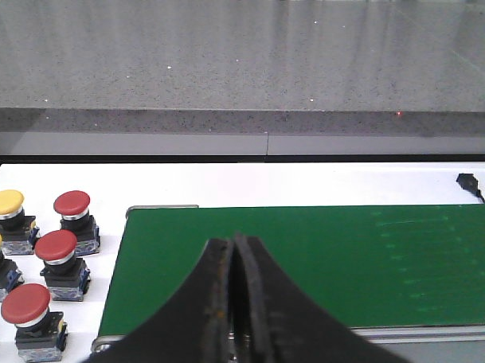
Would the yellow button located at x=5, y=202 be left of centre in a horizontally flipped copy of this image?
no
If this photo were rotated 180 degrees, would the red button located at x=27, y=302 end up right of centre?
yes
